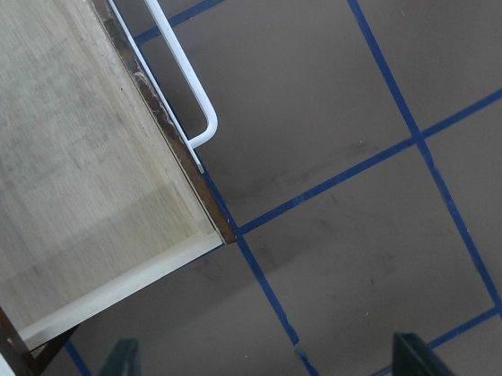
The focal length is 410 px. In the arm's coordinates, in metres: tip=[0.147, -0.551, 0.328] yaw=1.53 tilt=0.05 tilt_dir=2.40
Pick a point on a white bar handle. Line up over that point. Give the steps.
White bar handle: at (199, 140)
Going straight down, the gripper lands at: (234, 226)
Gap right in the picture ~ -0.032 m
Gap up in the picture ~ 0.090 m
Picture right, in the arm's axes = (cos(yaw), sin(yaw)) = (cos(1.53), sin(1.53)) = (0.041, 0.999)
Picture up, in the arm's axes = (-sin(yaw), cos(yaw)) = (-0.999, 0.041)
Move = gap right * picture right + gap up * picture up = -0.032 * (0.041, 0.999) + 0.090 * (-0.999, 0.041) = (-0.091, -0.028) m
Target = tip + move = (0.147, -0.551) + (-0.091, -0.028) = (0.056, -0.579) m
Distance to move = sqrt((-0.091)**2 + (-0.028)**2) = 0.095 m
Lined up before the move (within 0.02 m)? 0.095 >= 0.02, so no
